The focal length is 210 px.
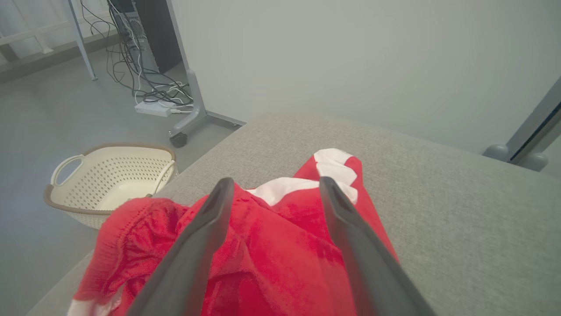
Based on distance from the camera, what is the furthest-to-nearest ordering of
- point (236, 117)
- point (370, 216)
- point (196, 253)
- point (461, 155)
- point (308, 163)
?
point (236, 117), point (461, 155), point (308, 163), point (370, 216), point (196, 253)

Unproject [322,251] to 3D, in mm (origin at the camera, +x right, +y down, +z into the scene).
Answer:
(24, 47, 121)

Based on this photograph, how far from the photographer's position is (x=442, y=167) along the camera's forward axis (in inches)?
8.77

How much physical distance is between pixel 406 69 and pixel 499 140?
0.255 metres

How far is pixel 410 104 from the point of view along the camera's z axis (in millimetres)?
493

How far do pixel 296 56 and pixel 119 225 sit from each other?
563 mm

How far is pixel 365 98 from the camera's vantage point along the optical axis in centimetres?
53.7

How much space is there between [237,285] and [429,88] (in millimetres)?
544

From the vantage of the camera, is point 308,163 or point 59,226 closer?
point 308,163

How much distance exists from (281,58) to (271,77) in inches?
2.65

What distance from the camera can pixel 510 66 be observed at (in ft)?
1.200

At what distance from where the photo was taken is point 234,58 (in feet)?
2.134

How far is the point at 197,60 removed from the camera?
0.731 metres

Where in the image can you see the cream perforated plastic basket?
(127, 166)

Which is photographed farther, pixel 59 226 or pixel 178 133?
pixel 178 133

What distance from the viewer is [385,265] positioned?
60mm

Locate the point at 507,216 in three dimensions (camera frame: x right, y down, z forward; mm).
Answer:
(196, 41, 176)

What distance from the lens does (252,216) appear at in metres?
0.122
